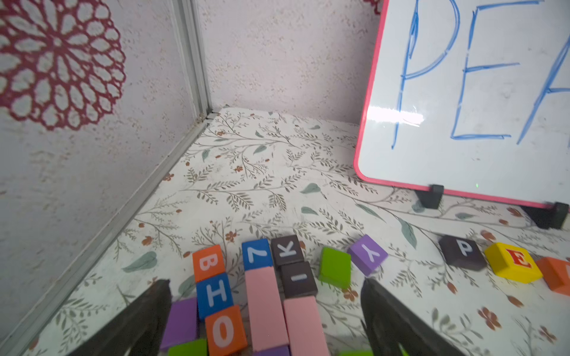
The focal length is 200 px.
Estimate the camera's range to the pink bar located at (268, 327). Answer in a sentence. The pink bar located at (268, 327) appears at a camera distance of 7 in.
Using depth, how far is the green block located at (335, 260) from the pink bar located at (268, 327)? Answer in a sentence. The Euclidean distance from the green block located at (335, 260) to the pink bar located at (268, 327) measures 3 in.
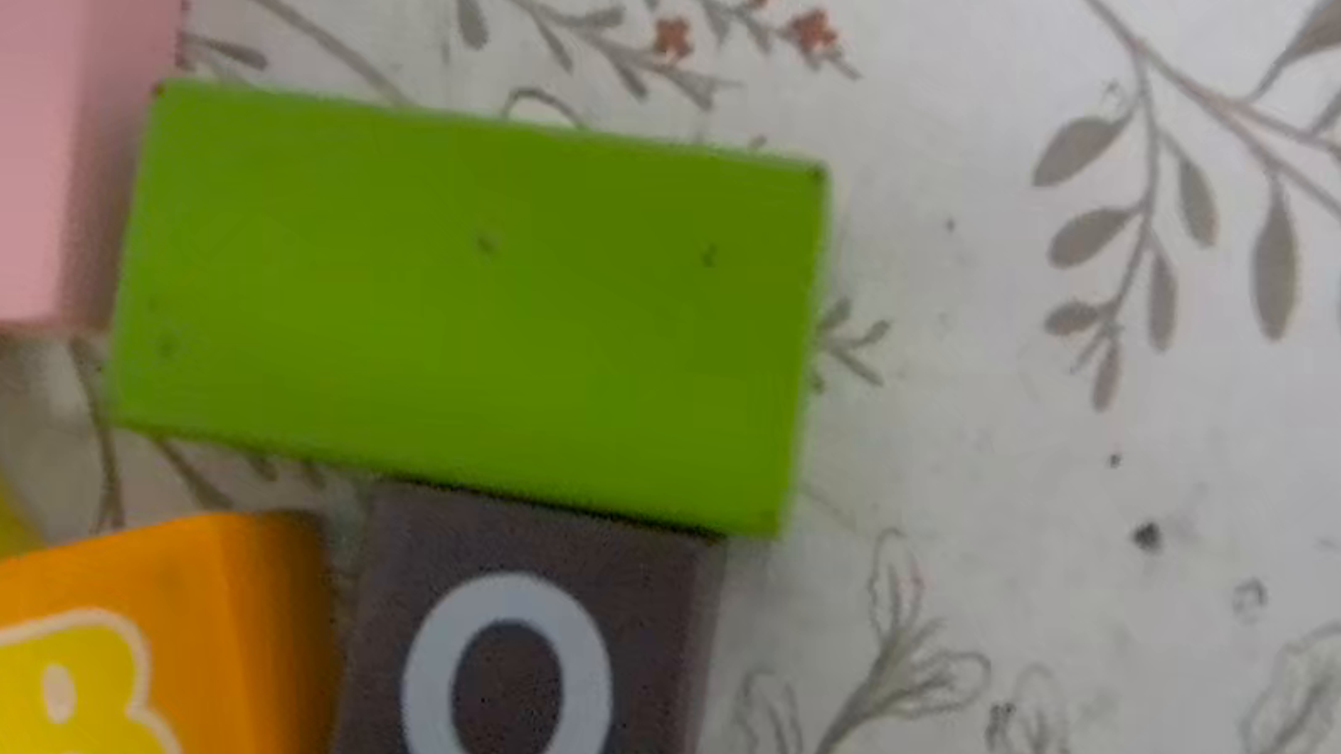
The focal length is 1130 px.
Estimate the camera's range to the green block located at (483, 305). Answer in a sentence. The green block located at (483, 305) appears at a camera distance of 4 in.
